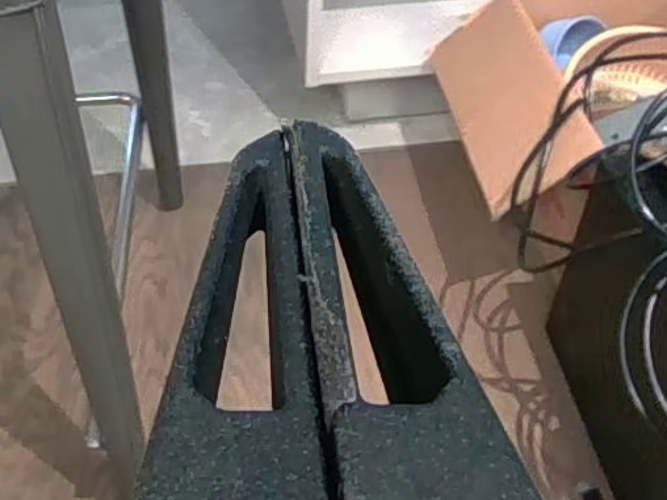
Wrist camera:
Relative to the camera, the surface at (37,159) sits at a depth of 0.46 m.
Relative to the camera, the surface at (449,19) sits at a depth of 1.13 m.
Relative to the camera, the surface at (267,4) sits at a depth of 1.37 m.
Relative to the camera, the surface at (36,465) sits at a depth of 0.80 m.
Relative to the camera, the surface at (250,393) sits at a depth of 0.87 m.
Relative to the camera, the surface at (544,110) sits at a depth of 0.86 m.
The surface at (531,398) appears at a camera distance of 0.88 m.
